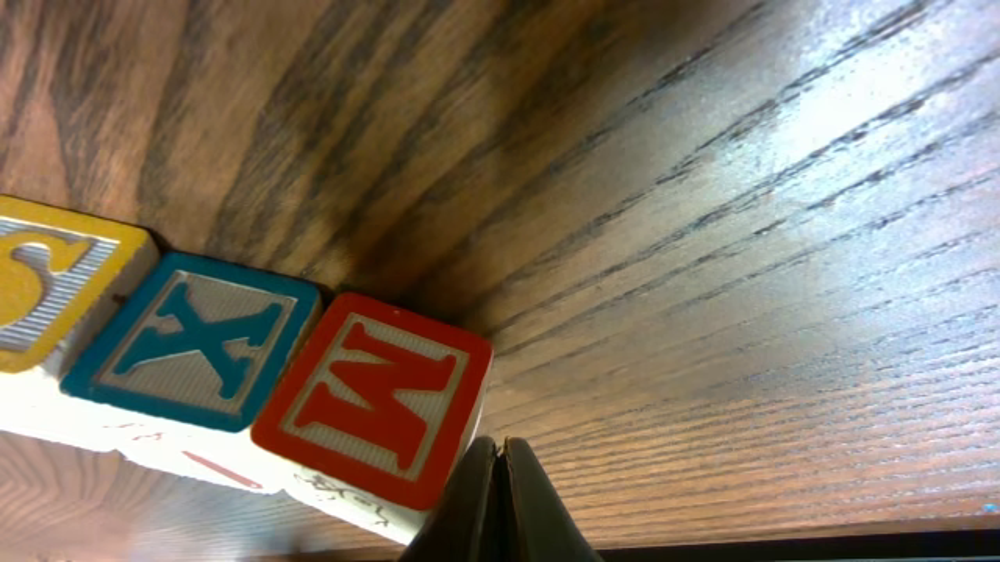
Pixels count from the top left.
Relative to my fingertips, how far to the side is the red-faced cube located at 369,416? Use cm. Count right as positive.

-2.0

